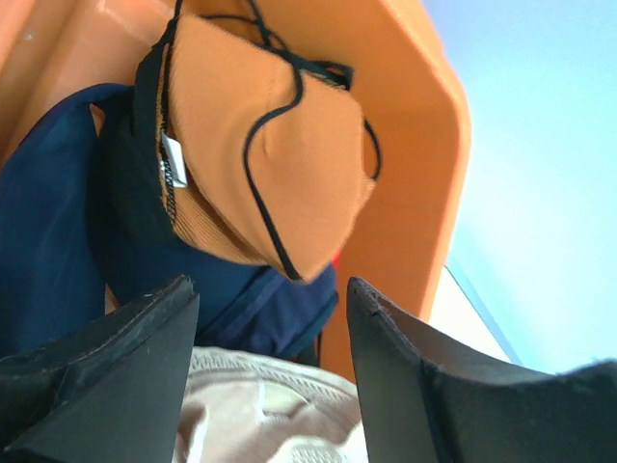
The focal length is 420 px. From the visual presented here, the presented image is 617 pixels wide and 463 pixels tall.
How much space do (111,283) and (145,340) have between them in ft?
0.47

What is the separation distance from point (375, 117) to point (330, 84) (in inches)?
2.77

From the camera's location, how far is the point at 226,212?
0.606 ft

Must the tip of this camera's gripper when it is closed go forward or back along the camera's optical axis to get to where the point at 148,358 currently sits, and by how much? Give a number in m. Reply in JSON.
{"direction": "back", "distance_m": 0.054}

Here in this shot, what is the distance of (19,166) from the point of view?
122 mm

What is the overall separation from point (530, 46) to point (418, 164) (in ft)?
0.33

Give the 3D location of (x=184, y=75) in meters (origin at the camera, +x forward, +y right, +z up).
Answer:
(0.194, -0.059, 0.074)

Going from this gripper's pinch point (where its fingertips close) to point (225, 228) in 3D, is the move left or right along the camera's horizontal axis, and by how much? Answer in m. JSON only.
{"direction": "left", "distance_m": 0.024}

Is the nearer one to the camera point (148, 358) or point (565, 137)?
point (148, 358)

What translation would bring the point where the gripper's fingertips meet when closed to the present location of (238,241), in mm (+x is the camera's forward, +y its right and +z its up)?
(43, -18, 14)

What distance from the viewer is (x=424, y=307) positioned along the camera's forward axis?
0.949 feet

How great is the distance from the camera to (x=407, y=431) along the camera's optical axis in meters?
0.07

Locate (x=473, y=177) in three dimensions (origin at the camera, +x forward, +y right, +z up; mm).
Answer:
(403, 155, 51)

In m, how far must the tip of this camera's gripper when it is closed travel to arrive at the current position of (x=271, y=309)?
0.12

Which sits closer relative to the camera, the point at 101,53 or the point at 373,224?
the point at 101,53

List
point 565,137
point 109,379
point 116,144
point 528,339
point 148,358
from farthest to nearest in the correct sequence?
point 528,339 → point 565,137 → point 116,144 → point 148,358 → point 109,379

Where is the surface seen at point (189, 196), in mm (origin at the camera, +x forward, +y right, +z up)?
(184, -53, 16)

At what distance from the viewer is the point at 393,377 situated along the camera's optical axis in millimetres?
82

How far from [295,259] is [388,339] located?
0.11 m

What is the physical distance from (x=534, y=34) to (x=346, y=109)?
0.13m

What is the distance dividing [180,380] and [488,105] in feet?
1.01

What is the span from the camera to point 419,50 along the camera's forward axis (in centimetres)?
25.5

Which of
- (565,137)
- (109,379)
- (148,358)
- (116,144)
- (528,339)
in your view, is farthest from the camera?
(528,339)

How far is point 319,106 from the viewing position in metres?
0.24

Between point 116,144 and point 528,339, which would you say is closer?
point 116,144

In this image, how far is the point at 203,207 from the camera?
0.19 meters

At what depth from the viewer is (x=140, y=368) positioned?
0.291ft
